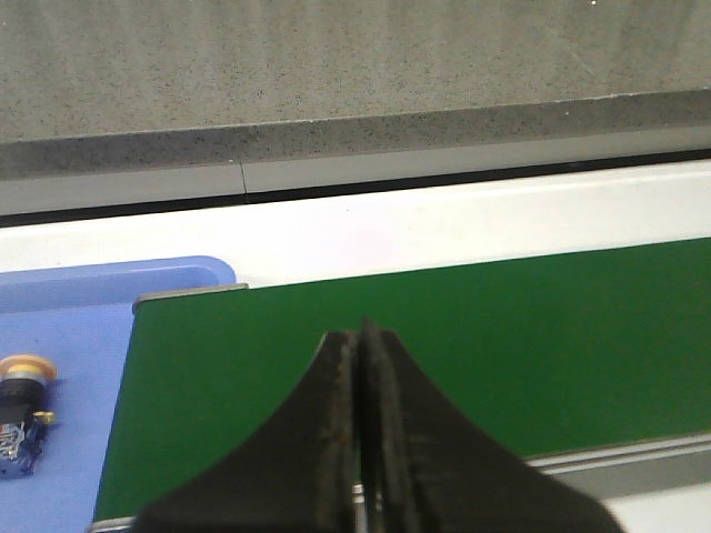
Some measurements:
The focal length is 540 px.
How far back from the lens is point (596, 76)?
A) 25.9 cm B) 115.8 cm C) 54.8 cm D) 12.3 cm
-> C
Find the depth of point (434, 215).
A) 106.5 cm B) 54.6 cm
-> B
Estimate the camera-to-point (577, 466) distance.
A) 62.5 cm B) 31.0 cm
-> B
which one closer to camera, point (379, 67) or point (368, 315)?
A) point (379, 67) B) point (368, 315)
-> B
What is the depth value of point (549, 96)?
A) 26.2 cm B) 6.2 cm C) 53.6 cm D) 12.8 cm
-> C
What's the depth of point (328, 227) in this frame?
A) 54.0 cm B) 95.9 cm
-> A
